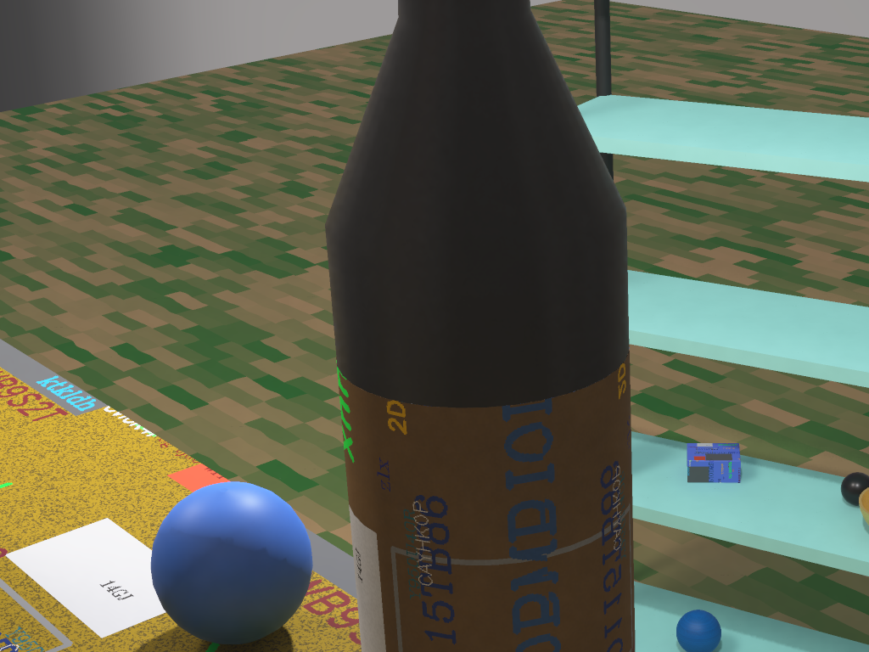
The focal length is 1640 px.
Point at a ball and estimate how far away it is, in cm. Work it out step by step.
Pixel: (232, 563)
Endpoints: (159, 599), (303, 526)
Apparent size = √((303 - 159)² + (599 - 526)²) = 161 px
True size ≈ 5.5 cm
Depth = focal length × true size / apparent size = 1640 × 5.5 / 161 = 56.0 cm
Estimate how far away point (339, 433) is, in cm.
283.1
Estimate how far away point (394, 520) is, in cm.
41.2
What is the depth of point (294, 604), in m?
0.57
